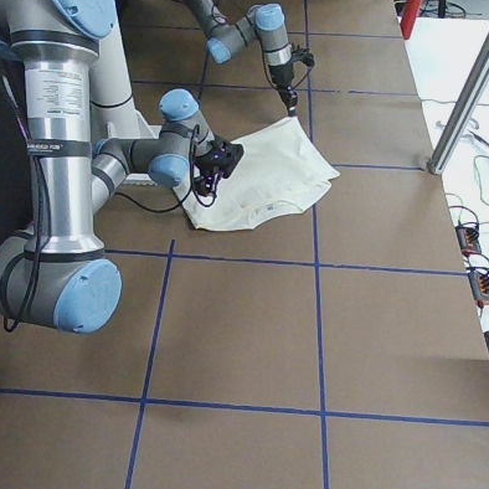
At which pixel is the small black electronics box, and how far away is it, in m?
(467, 236), 1.376 m
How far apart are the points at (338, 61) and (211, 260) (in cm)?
107.9
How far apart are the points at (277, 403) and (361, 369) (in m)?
0.22
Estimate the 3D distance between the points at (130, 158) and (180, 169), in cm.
11.5
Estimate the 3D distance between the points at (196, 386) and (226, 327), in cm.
16.6
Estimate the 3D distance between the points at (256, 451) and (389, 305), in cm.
49.5
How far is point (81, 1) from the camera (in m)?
0.58
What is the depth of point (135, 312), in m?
1.15
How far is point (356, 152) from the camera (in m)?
1.50
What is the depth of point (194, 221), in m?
1.31
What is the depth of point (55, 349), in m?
1.09
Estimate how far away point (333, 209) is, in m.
1.35
